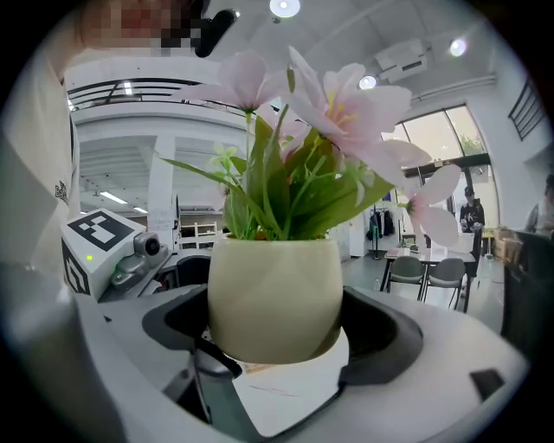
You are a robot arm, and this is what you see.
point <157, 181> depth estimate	1.07 m
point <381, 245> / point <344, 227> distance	1.44 m
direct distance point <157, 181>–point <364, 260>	5.00 m
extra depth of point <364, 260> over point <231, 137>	1.93 m
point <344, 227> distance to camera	4.45 m
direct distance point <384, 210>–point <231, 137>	4.66 m
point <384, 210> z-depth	3.50 m
